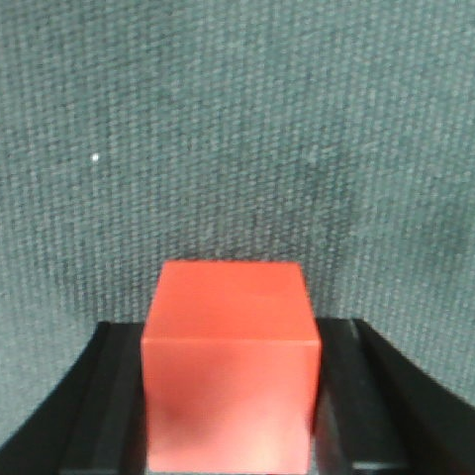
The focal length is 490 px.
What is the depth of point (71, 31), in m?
0.114
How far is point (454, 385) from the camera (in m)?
0.140
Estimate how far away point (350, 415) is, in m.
0.093
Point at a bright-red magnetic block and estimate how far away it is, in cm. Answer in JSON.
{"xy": [232, 346], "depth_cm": 9.2}
